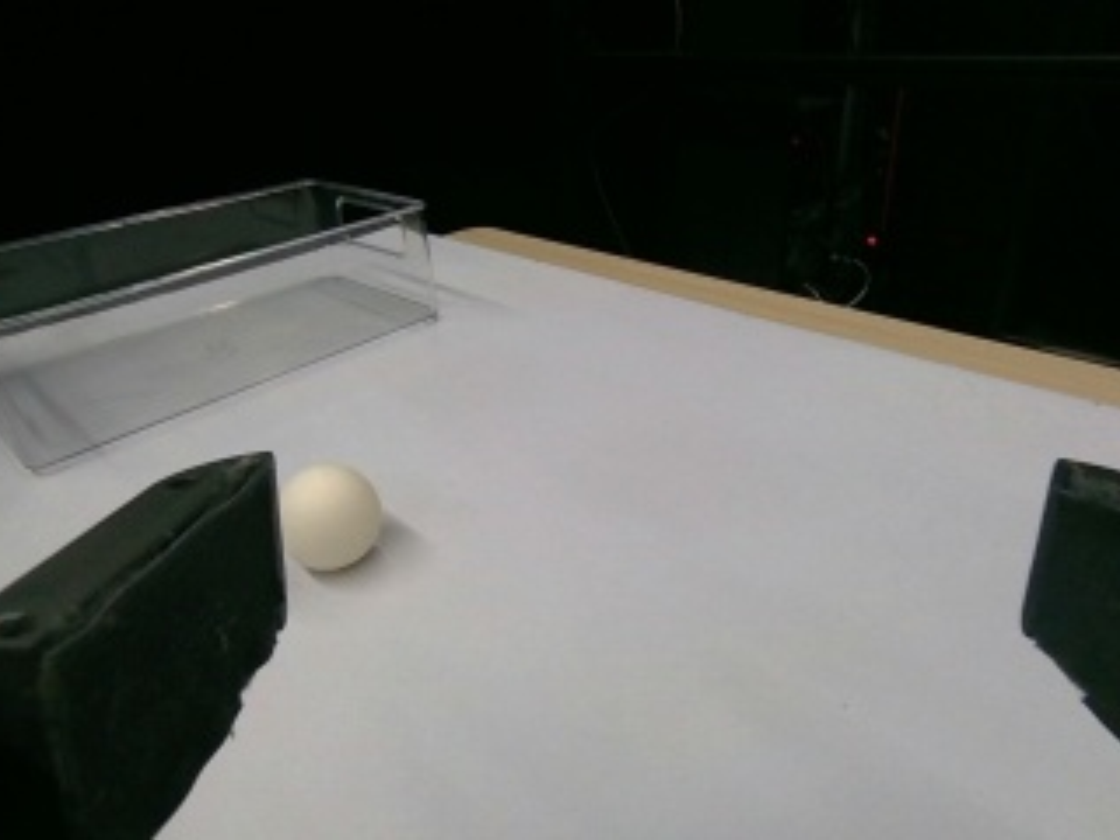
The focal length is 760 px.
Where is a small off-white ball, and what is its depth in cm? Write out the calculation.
Location: (327, 498)
Edges: (330, 467), (330, 568)
Size in pixels = 568 - 467 = 101 px
Real size: about 3.7 cm
Depth = focal length * real size / size in pixels = 760 * 3.7 / 101 = 27.8 cm
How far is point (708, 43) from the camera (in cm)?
146.7
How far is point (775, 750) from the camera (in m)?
0.21
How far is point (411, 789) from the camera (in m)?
0.21
